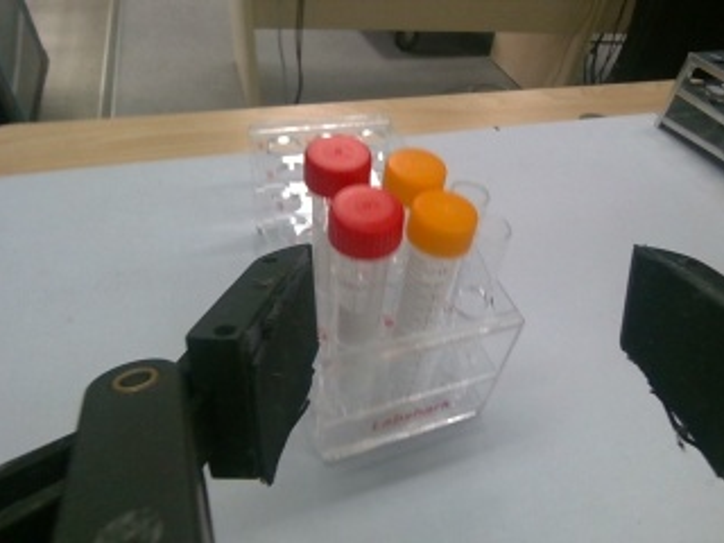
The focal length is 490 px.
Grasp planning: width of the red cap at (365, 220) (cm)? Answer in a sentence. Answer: That'd be about 2.0 cm.
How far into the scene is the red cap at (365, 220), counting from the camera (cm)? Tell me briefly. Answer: 13.8 cm from the camera.
